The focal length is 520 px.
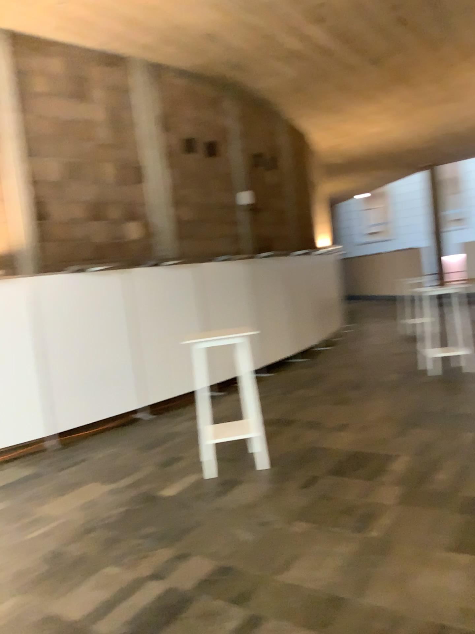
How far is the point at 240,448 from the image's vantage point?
4914mm

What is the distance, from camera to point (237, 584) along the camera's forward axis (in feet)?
9.07

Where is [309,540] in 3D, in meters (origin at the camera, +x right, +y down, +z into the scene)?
(0.44, 1.37, 3.13)

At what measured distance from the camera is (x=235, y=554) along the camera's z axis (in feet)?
10.0

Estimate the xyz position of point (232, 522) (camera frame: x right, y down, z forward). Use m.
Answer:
(-0.03, 1.41, 3.46)

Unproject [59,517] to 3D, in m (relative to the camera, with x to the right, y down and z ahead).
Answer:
(-1.31, 1.54, 3.88)

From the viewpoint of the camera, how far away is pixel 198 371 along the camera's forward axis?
4.23 meters

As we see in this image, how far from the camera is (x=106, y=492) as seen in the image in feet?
13.9

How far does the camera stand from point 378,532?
3125 mm

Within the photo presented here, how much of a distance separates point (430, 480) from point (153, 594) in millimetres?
2100

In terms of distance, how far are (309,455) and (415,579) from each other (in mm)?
1873

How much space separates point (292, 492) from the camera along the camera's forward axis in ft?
12.5

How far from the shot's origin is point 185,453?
16.3 ft

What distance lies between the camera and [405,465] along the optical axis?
13.3 feet
